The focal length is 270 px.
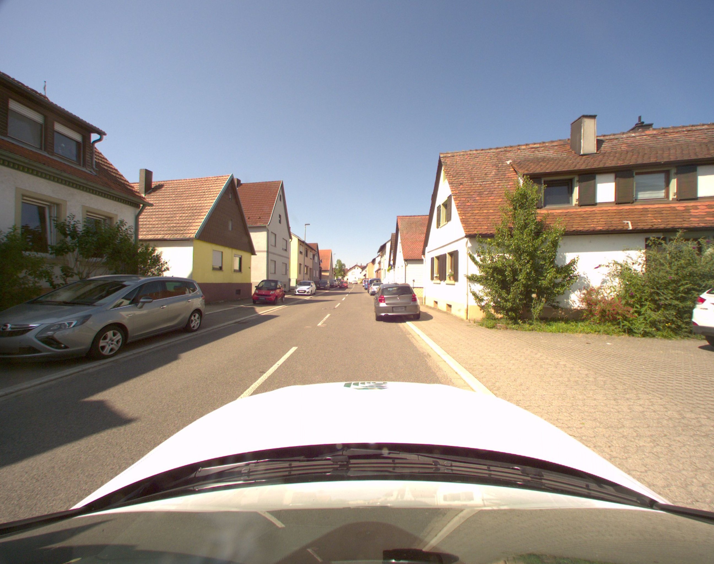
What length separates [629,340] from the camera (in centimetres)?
665

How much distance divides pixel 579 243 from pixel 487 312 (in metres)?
3.96

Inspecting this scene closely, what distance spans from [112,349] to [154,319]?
112 cm

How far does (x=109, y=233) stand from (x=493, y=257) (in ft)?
41.8

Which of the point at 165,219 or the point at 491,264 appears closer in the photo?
the point at 491,264

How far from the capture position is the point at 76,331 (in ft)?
15.7

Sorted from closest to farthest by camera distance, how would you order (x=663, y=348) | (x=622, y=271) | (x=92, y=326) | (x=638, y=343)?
(x=92, y=326) < (x=663, y=348) < (x=638, y=343) < (x=622, y=271)

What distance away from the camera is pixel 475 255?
32.5 ft

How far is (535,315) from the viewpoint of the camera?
30.6ft

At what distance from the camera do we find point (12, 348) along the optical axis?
4394 mm

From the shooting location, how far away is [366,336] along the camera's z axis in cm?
753

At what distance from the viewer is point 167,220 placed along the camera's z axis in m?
15.6

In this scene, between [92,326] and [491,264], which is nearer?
[92,326]

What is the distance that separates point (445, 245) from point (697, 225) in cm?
779

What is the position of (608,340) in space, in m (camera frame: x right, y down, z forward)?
(6.08, 1.47, 6.58)

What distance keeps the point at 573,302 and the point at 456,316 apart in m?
3.87

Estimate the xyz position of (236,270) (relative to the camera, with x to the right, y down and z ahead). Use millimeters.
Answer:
(-9135, -707, 19467)

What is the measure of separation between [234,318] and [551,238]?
11474 mm

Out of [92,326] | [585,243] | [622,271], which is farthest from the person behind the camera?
[585,243]

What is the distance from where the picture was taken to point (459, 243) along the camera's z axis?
36.5ft

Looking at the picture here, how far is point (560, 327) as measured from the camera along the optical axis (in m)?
7.83

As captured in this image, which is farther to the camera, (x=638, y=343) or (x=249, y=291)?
(x=249, y=291)

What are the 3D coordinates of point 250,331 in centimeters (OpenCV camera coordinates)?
(-343, 157, 826)
